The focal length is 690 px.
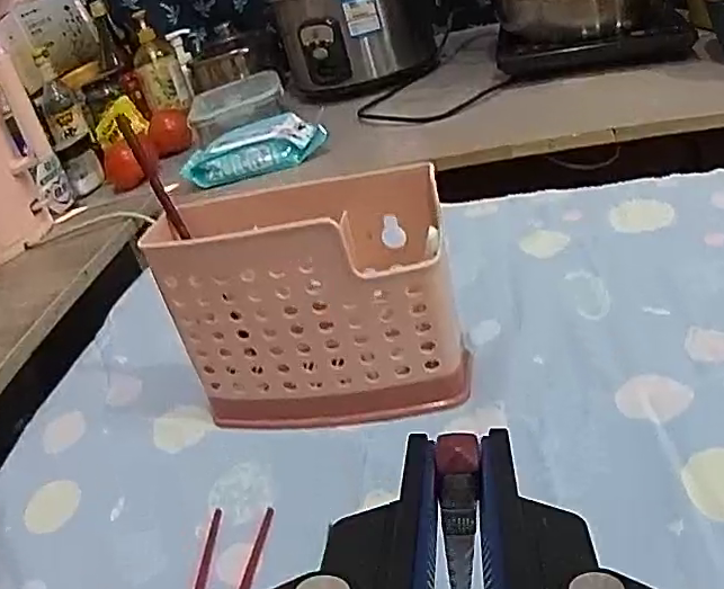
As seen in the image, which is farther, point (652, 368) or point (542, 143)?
point (542, 143)

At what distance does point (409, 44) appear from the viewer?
105.2 centimetres

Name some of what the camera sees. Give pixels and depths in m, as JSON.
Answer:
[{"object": "pink perforated utensil holder", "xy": [312, 304], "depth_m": 0.421}]

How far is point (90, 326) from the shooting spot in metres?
0.768

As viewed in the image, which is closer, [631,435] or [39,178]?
[631,435]

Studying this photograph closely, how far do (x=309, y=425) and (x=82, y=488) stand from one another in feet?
0.590

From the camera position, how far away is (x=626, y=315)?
1.548 feet

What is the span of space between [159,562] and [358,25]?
0.838 meters

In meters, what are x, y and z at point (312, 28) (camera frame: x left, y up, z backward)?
(0.084, 0.404, -1.015)

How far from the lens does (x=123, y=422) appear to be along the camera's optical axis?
0.525m

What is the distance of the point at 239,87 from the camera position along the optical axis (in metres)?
1.082

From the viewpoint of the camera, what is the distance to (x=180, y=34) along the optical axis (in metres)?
1.306

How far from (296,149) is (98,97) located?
52.1 cm

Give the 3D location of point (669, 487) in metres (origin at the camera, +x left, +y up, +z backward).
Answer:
(-0.160, -0.104, -0.335)

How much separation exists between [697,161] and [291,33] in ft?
2.107

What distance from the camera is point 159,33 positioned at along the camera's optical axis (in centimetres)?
141.5

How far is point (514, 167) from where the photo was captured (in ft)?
2.516

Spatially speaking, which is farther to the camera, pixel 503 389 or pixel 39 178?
pixel 39 178
